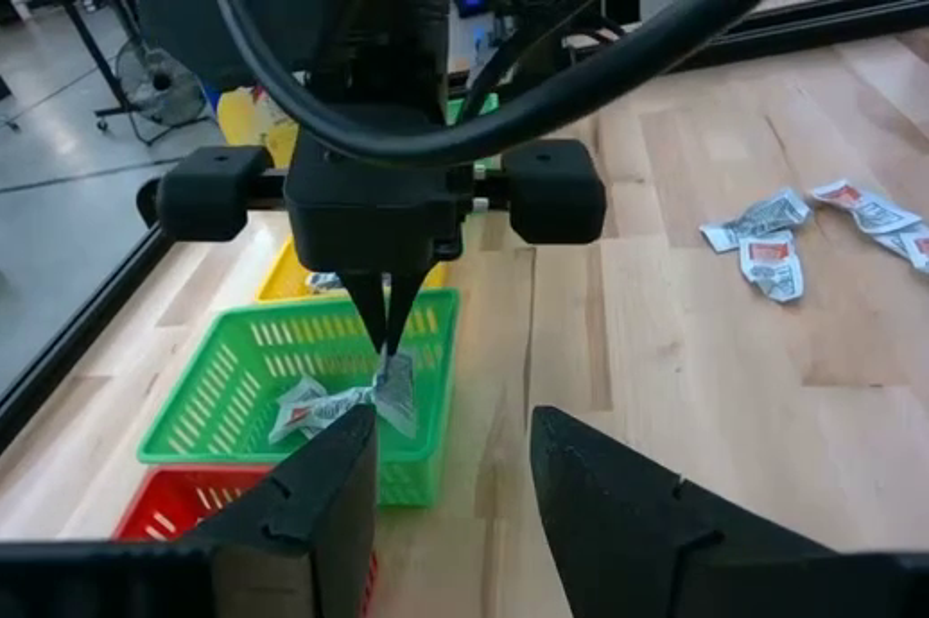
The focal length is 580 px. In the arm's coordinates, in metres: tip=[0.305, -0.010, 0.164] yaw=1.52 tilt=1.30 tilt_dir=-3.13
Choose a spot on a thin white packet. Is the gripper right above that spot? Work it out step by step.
Thin white packet: pixel (779, 214)
Going straight down, the gripper lands: below the image
Offset right in the image ≈ 0.211 m
Offset up in the image ≈ 0.270 m
Image right, in the arm's axes = (cos(yaw), sin(yaw)) = (cos(1.52), sin(1.52)) = (0.051, 0.999)
Image up, in the arm's axes = (-sin(yaw), cos(yaw)) = (-0.999, 0.051)
Move = offset right × image right + offset up × image up = 0.211 × (0.051, 0.999) + 0.270 × (-0.999, 0.051) = (-0.259, 0.225) m
New position = tip + move = (0.305, -0.010) + (-0.259, 0.225) = (0.046, 0.215) m
Distance to move = √((-0.259)² + 0.225²) = 0.343 m
Lined up (within 0.02 m)? 0.343 ≥ 0.02, so no
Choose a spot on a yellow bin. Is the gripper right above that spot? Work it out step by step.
Yellow bin: pixel (284, 285)
Going straight down, the gripper lands: below the image
Offset right in the image ≈ -0.118 m
Offset up in the image ≈ 0.262 m
Image right, in the arm's axes = (cos(yaw), sin(yaw)) = (cos(1.52), sin(1.52)) = (0.051, 0.999)
Image up, in the arm's axes = (-sin(yaw), cos(yaw)) = (-0.999, 0.051)
Move = offset right × image right + offset up × image up = -0.118 × (0.051, 0.999) + 0.262 × (-0.999, 0.051) = (-0.268, -0.105) m
New position = tip + move = (0.305, -0.010) + (-0.268, -0.105) = (0.037, -0.115) m
Distance to move = √((-0.268)² + (-0.105)²) = 0.288 m
Lined up (within 0.02 m)? 0.288 ≥ 0.02, so no
